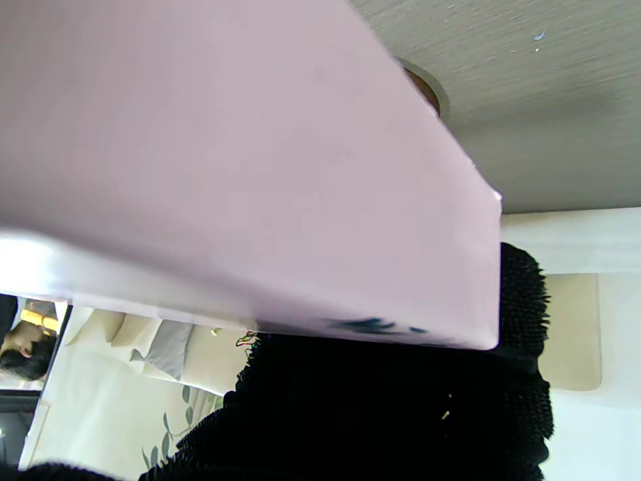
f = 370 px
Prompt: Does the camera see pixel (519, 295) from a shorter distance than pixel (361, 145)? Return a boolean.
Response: False

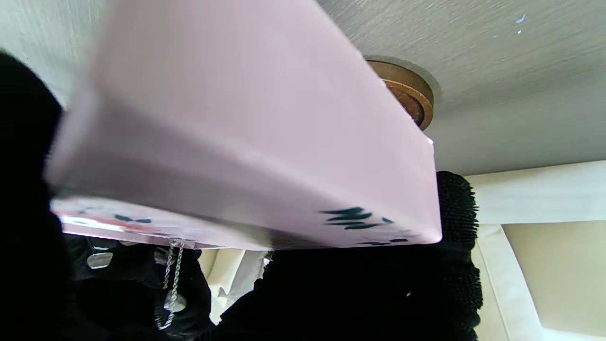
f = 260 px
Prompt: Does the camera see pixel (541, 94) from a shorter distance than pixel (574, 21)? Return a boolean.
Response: False

